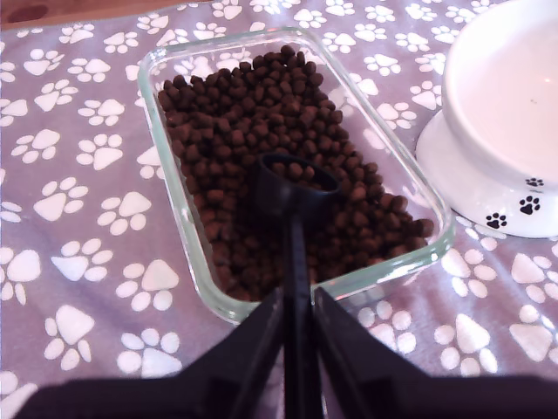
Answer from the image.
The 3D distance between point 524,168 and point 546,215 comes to 5.2 cm.
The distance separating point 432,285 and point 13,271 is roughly 22.7 cm.
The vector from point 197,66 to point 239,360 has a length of 21.7 cm.
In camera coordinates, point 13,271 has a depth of 21.1 cm.
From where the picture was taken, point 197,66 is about 25.6 cm away.
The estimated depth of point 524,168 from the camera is 21.1 cm.
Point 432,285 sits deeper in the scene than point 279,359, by 11.3 cm.
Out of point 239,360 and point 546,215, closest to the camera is point 239,360.
